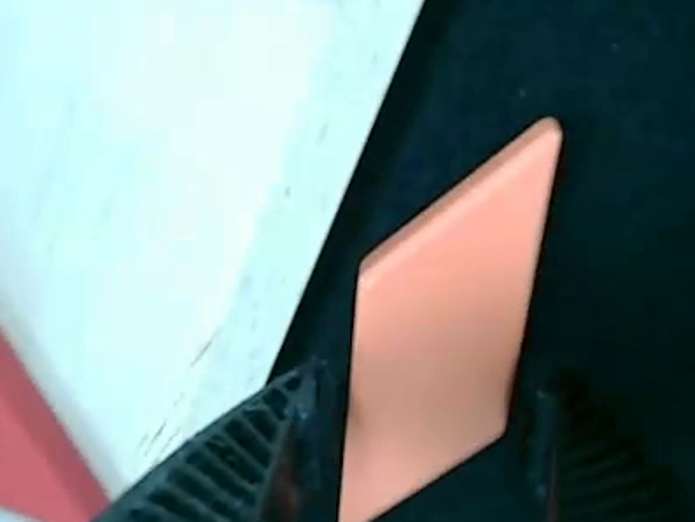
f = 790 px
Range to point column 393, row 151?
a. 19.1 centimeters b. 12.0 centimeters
b
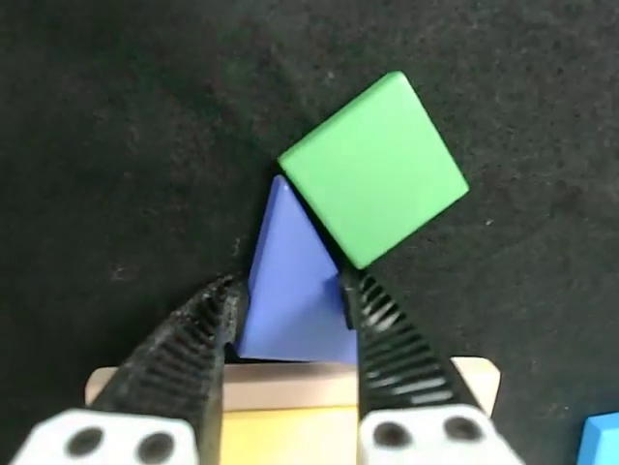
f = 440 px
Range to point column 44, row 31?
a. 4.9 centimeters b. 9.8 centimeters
b
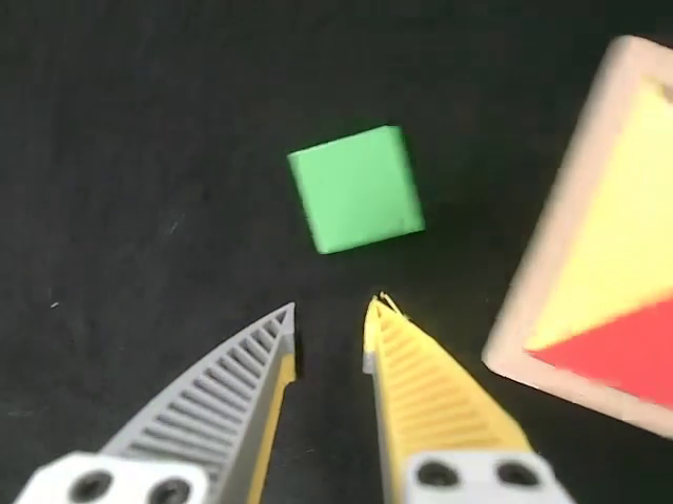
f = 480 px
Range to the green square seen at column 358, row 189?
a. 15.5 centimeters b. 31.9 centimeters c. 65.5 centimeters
a
